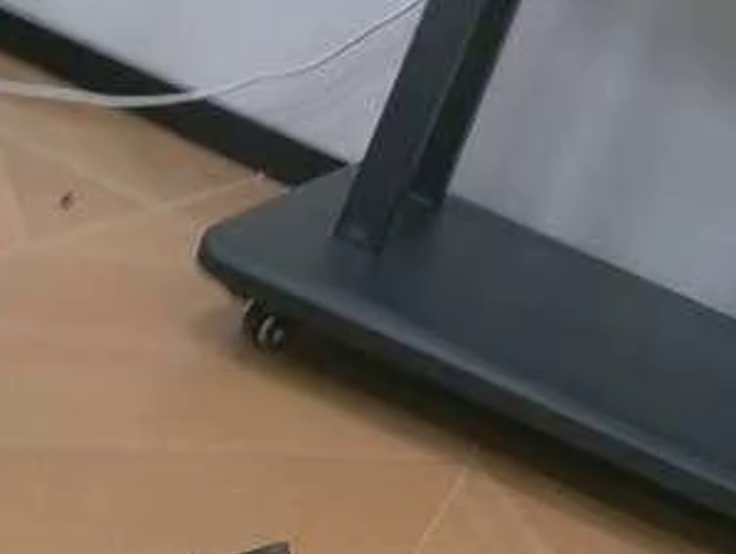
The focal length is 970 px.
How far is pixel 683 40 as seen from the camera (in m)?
0.999

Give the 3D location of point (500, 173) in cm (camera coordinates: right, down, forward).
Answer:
(15.2, -11.6, 109.3)

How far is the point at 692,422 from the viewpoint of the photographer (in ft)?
2.306

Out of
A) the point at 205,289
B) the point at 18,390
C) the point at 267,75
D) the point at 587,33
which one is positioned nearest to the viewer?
the point at 18,390

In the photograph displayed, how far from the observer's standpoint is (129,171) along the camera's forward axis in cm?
103.0

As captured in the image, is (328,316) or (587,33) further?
(587,33)

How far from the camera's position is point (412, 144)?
78.4 cm

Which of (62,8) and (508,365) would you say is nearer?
(508,365)

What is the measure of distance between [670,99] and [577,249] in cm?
18.8

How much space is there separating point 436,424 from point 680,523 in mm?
205

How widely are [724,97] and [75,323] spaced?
68.9cm

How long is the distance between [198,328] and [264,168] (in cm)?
43.9

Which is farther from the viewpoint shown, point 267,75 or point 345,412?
point 267,75

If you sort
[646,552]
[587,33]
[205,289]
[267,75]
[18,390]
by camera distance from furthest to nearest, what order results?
[267,75]
[587,33]
[205,289]
[646,552]
[18,390]

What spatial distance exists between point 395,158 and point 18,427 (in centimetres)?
36.2

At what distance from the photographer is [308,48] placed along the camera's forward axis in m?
1.134

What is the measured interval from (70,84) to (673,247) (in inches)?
29.31

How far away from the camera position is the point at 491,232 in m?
0.985

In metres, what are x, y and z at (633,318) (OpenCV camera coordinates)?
(0.250, 0.039, 0.887)

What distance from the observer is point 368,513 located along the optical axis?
23.73 inches

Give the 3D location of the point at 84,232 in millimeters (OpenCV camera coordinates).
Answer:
(-239, -36, 855)

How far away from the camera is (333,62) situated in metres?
1.128

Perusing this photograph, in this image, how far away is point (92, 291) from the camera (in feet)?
2.486
